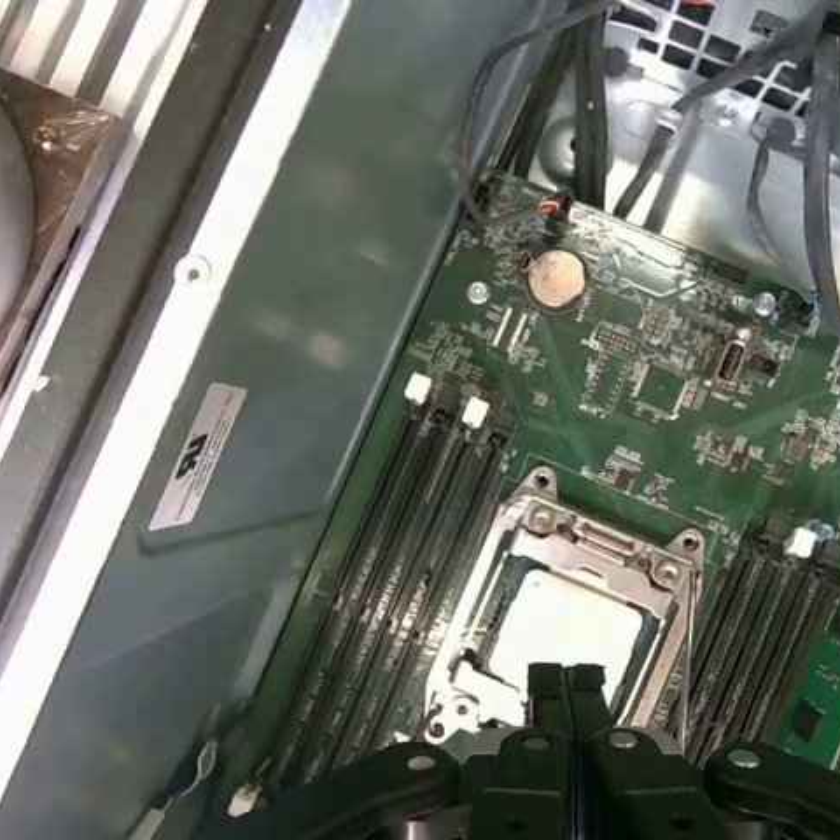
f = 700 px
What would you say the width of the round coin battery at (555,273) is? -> 2.1 centimetres
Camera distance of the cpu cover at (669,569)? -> 23.3 centimetres
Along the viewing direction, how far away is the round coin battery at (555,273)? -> 24.0 centimetres
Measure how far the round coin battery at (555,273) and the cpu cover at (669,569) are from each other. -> 10.8 centimetres
